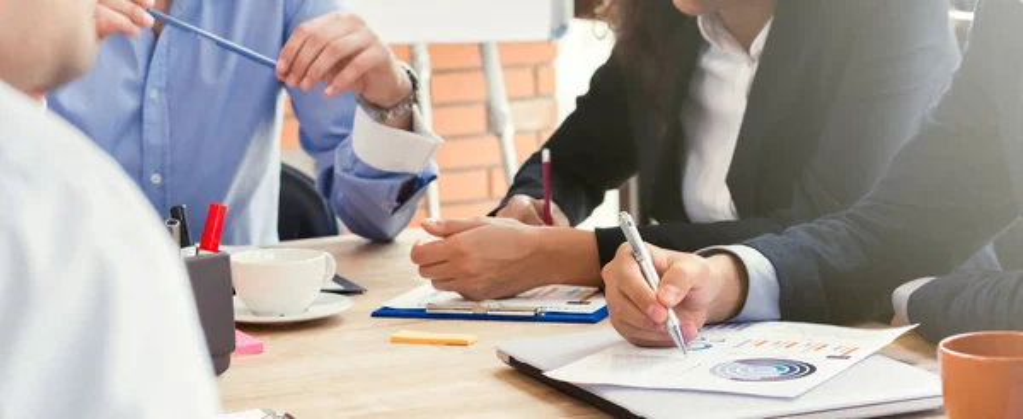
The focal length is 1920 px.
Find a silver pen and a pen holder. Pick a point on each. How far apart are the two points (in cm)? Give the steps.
Silver pen: at (650, 275), depth ~ 156.8 cm
Pen holder: at (213, 305), depth ~ 152.9 cm
Offset across the image ~ 35.1 cm
Depth offset = 156.8 - 152.9 = 3.9 cm
Straight-line distance = sqrt(offset across the image**2 + depth offset**2) = sqrt(35.1**2 + 3.9**2) = 35.3 cm
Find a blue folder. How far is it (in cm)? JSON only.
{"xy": [495, 317], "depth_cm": 174.0}
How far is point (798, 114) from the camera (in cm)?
204.3
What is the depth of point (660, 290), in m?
1.544
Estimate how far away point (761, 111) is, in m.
2.058
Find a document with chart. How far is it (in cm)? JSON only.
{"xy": [737, 360], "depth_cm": 147.9}
